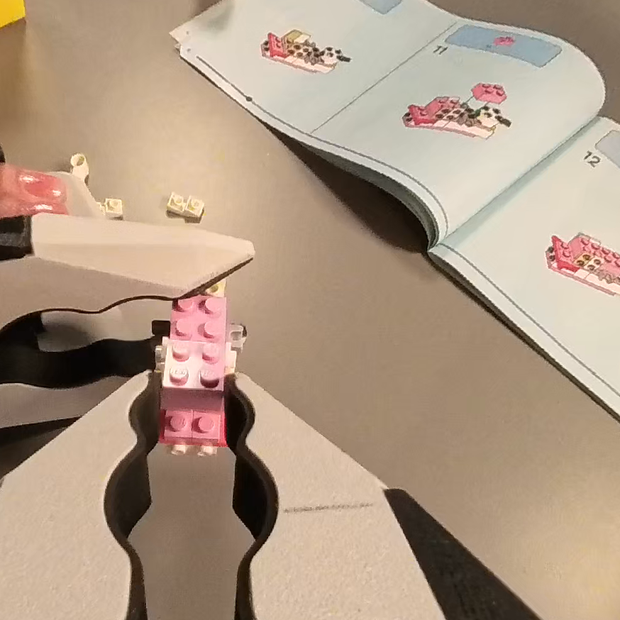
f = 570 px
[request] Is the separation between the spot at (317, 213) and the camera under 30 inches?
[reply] Yes
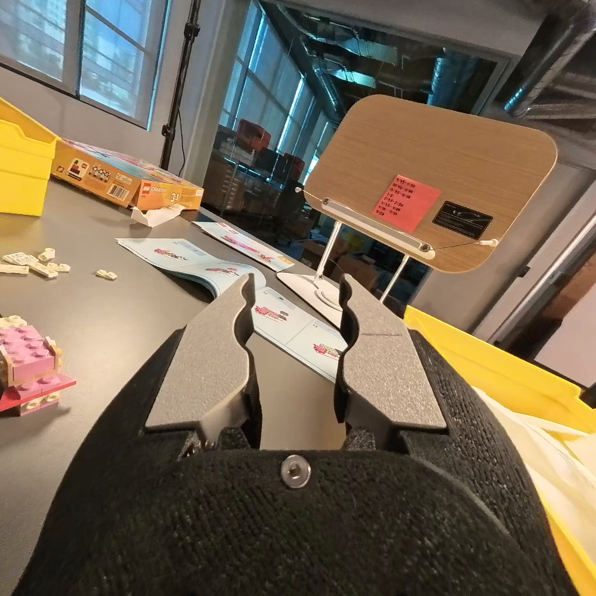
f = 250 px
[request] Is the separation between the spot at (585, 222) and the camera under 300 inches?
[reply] Yes
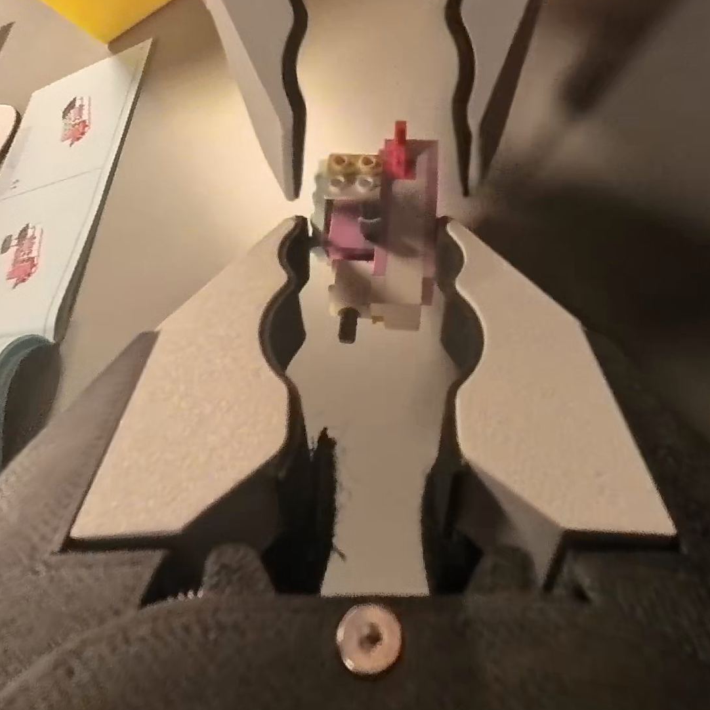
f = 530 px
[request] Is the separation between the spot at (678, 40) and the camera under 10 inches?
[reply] Yes
